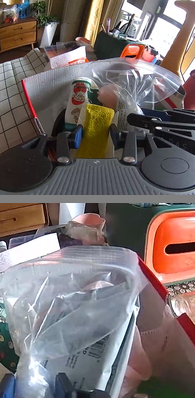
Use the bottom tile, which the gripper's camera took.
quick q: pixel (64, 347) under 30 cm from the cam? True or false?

True

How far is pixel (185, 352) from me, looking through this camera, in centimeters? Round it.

~20 cm

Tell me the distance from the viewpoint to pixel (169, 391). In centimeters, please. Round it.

~18 cm

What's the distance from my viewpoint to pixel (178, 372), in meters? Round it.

~0.21 m

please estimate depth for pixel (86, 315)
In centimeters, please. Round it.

~15 cm

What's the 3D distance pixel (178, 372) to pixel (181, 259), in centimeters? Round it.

~23 cm

